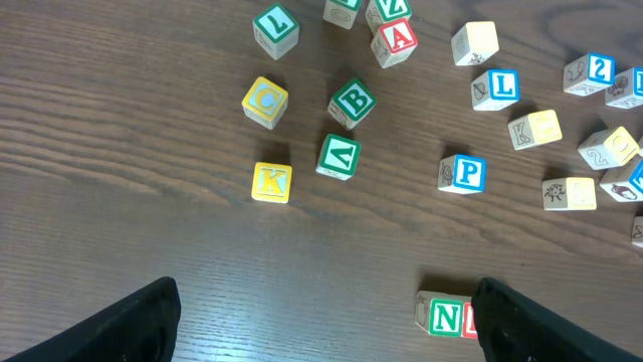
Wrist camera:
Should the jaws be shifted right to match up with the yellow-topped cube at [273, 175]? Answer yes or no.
no
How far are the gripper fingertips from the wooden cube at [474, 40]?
30.6cm
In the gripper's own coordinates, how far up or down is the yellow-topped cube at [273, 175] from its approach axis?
down by 4.2cm
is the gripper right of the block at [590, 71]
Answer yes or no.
no
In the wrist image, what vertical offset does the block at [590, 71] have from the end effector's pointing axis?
up by 2.9cm
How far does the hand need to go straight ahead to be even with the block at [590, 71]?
26.7cm
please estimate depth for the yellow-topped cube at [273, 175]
26.8cm
